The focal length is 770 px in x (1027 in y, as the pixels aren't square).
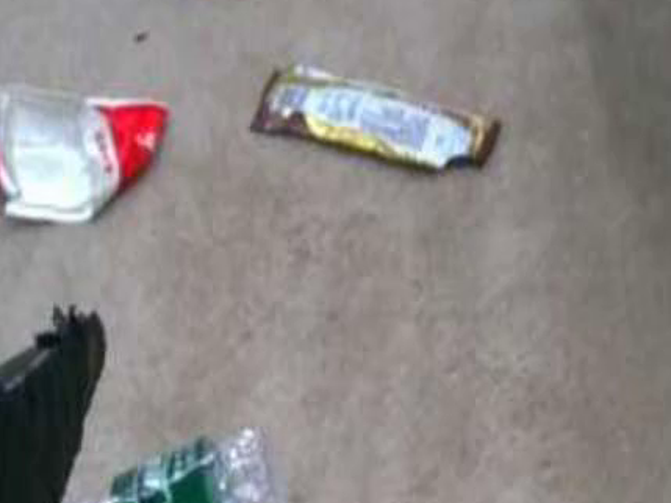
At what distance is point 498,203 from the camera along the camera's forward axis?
0.602 metres

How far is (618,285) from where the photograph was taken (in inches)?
21.29

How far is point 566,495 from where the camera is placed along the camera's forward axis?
44.8 cm

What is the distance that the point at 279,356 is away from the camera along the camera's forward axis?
0.532 m

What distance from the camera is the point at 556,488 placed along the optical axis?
452mm

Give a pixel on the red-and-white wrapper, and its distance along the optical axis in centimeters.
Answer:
(64,147), 63.4 centimeters

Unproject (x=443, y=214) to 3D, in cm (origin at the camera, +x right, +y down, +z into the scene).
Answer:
(8.5, -2.1, 60.0)

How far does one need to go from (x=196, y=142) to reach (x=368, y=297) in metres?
0.213

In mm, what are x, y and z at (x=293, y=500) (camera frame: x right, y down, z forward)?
(-26, 116, 465)

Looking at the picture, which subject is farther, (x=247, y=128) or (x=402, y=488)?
(x=247, y=128)

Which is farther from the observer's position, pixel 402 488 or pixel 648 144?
pixel 648 144

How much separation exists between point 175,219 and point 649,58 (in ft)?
1.426

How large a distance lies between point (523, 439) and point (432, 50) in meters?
0.346

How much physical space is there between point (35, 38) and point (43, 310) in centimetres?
31.1

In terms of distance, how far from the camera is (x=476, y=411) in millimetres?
490

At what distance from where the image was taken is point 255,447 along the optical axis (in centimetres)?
40.5

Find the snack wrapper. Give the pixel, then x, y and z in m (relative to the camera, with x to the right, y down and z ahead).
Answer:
(374, 116), at (0.034, -0.085, 0.654)

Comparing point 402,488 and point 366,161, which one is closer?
point 402,488

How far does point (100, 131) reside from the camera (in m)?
0.631
